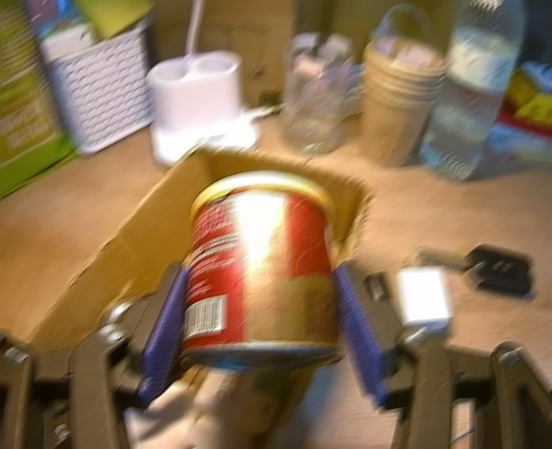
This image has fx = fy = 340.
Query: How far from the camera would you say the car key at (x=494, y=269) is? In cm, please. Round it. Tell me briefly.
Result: About 23 cm.
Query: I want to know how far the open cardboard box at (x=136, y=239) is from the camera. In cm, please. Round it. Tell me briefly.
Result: The open cardboard box at (x=136, y=239) sits about 20 cm away.
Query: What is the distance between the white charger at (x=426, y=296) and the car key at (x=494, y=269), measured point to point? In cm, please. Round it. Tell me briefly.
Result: Best guess: 7 cm.
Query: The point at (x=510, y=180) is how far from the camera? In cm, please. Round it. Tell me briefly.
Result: 31 cm or so.
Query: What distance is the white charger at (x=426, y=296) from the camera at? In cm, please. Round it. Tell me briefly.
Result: Roughly 21 cm from the viewpoint.
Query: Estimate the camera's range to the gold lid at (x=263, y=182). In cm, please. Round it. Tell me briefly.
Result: Approximately 11 cm.
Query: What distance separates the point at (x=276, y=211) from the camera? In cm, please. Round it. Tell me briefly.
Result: It's roughly 11 cm from the lens.
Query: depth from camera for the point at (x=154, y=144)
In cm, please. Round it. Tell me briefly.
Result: It's about 33 cm away.
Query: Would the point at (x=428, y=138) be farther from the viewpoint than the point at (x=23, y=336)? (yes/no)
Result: yes
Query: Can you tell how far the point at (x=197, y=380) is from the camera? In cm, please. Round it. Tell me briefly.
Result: Roughly 19 cm from the viewpoint.
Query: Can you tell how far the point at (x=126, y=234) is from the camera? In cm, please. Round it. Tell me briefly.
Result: It's 19 cm away.
